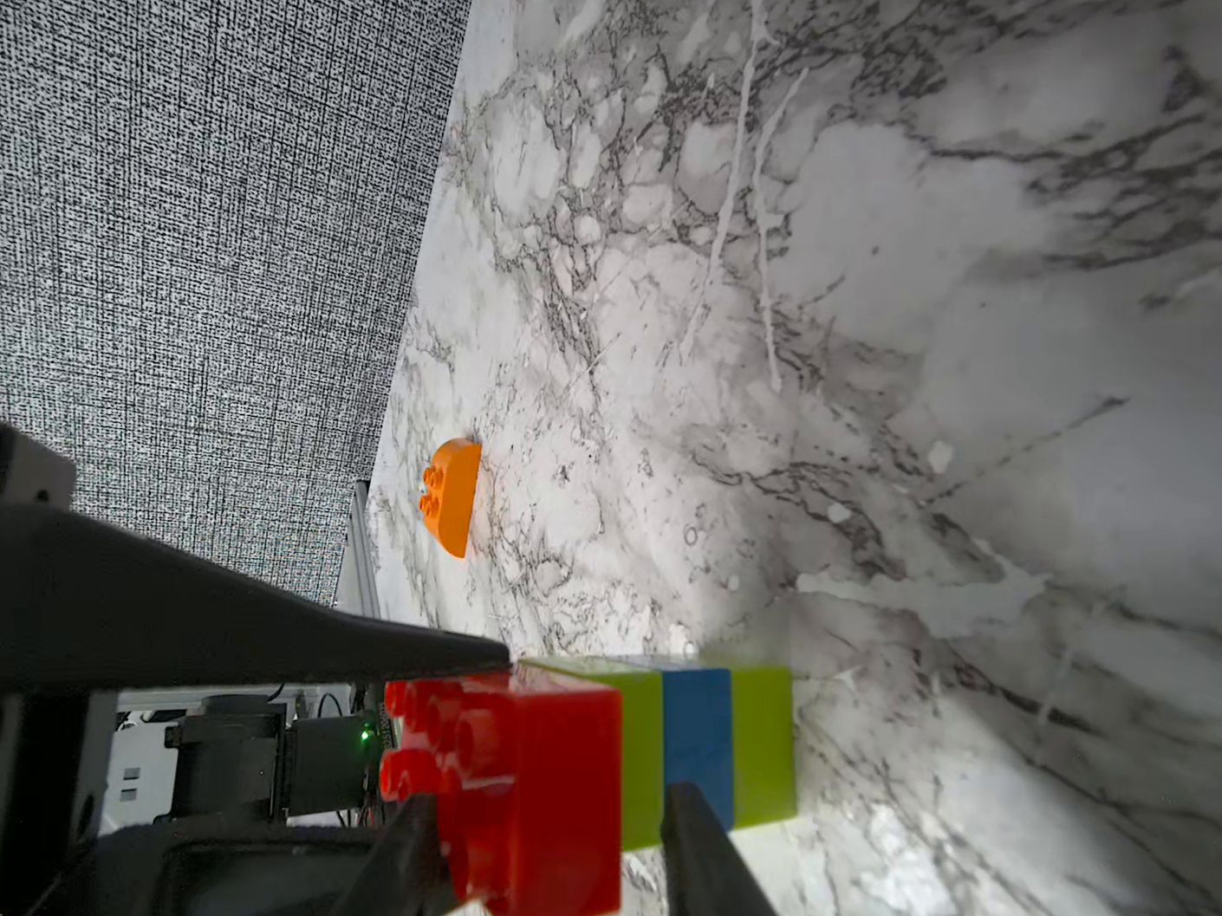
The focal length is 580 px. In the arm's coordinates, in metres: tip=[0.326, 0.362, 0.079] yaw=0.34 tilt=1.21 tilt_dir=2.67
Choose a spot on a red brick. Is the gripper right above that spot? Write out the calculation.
Red brick: at (548, 783)
Going straight down, the gripper lands at: (551, 828)
Gap right in the image ≈ 0.007 m
Gap up in the image ≈ 0.007 m
Image right, in the arm's axes = (cos(yaw), sin(yaw)) = (cos(0.34), sin(0.34)) = (0.943, 0.333)
Image up, in the arm's axes = (-sin(yaw), cos(yaw)) = (-0.333, 0.943)
Move = gap right × image right + gap up × image up = 0.007 × (0.943, 0.333) + 0.007 × (-0.333, 0.943) = (0.004, 0.009) m
Goal = tip + move = (0.326, 0.362) + (0.004, 0.009) = (0.330, 0.371) m
Length of the move = √(0.004² + 0.009²) = 0.010 m
Lined up (within 0.02 m)? 0.010 < 0.02, so yes
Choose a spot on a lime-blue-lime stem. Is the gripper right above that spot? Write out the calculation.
Lime-blue-lime stem: at (698, 739)
Going straight down, the gripper lands at: (551, 828)
Gap right in the image ≈ -0.006 m (measured in the arm's xy plane; from this camera angle, the point appears right of the landing spot)
Gap up in the image ≈ 0.011 m
Image right, in the arm's axes = (cos(yaw), sin(yaw)) = (cos(0.34), sin(0.34)) = (0.943, 0.333)
Image up, in the arm's axes = (-sin(yaw), cos(yaw)) = (-0.333, 0.943)
Move = gap right × image right + gap up × image up = -0.006 × (0.943, 0.333) + 0.011 × (-0.333, 0.943) = (-0.009, 0.008) m
Goal = tip + move = (0.326, 0.362) + (-0.009, 0.008) = (0.317, 0.370) m
Length of the move = √((-0.009)² + 0.008²) = 0.012 m
Lined up (within 0.02 m)? 0.012 < 0.02, so yes
